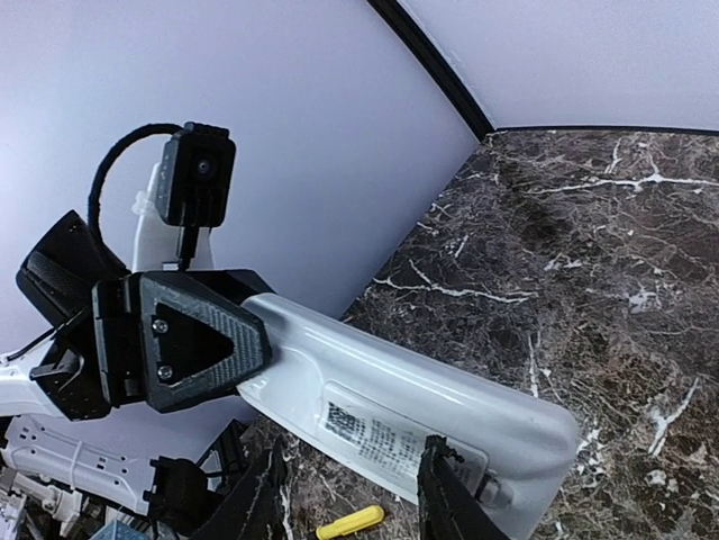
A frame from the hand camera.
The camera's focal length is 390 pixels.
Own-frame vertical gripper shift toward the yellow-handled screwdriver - Down
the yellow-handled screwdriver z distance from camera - 32.4cm
